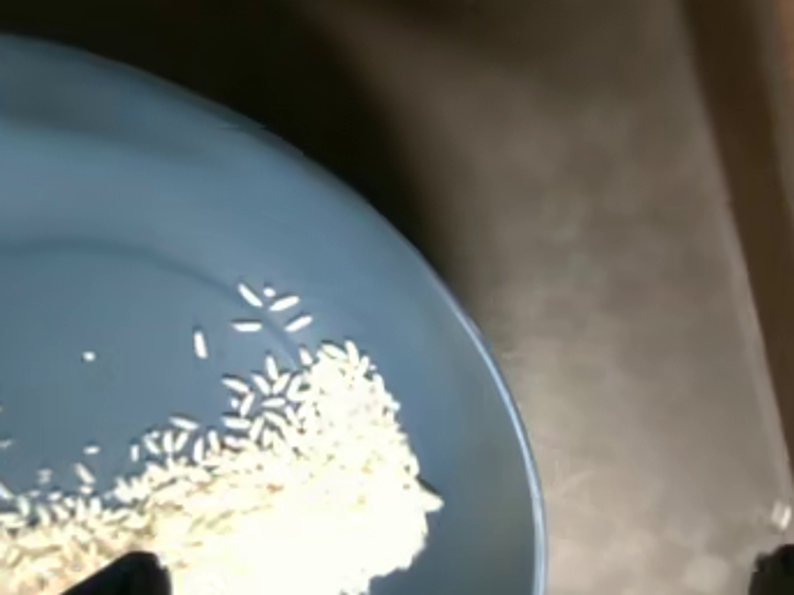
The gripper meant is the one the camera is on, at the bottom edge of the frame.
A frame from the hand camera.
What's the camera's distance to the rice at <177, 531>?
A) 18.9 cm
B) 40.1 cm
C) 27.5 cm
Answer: A) 18.9 cm
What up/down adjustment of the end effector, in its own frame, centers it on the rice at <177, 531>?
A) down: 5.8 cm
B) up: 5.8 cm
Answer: A) down: 5.8 cm
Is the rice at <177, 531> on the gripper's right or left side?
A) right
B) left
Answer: B) left
